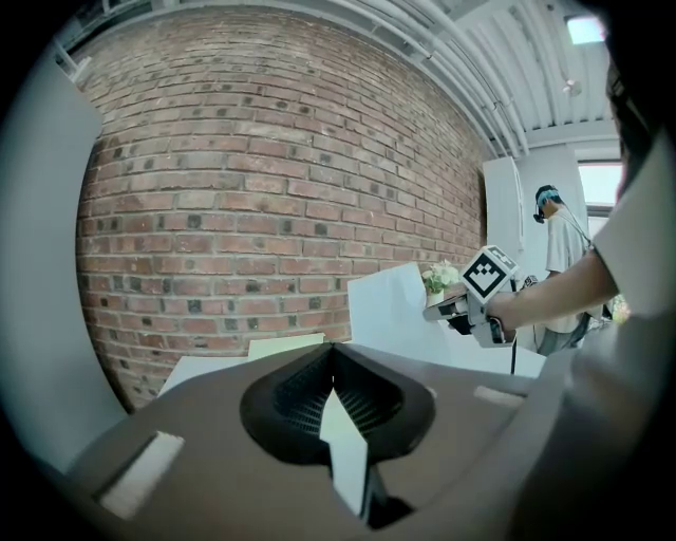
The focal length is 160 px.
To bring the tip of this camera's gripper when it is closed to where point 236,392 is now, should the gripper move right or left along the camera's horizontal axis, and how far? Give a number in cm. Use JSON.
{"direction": "left", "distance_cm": 4.9}

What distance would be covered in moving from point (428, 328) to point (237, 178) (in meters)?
0.614

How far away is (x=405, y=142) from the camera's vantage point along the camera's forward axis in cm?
59.2

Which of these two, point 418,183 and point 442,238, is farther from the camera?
point 442,238

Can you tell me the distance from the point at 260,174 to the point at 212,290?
1.161ft

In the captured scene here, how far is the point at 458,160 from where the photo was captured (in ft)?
2.667

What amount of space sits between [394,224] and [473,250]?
0.893 meters

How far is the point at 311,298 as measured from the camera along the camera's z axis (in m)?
0.507

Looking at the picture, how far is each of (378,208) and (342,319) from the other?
1.429 ft

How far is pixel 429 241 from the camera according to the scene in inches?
28.35

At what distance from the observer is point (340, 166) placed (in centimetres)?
48.7

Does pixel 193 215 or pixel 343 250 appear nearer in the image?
pixel 193 215

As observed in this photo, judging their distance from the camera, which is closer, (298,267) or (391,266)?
(298,267)

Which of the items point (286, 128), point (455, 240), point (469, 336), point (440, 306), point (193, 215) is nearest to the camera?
point (440, 306)

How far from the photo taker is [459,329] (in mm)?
266

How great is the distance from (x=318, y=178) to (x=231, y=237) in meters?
0.314

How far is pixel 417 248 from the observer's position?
0.688 meters

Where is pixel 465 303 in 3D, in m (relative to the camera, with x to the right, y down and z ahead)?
(0.221, 0.059, 0.226)

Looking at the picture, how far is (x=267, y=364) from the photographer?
0.254ft

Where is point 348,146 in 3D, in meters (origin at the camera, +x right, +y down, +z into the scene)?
(0.044, -0.440, 0.487)

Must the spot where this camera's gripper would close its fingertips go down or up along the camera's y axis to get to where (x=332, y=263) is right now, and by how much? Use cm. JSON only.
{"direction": "up", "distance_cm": 7.2}

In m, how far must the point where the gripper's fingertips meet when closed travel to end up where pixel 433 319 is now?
0.260

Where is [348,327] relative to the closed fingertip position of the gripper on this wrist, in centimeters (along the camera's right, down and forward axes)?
(3.9, 16.5, 47.0)

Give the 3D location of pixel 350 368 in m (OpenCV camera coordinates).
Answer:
(0.009, 0.060, 0.087)

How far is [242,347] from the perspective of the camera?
431 mm

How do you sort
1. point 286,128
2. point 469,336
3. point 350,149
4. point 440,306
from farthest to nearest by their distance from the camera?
point 469,336
point 350,149
point 286,128
point 440,306

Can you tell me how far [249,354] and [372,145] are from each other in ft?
2.716
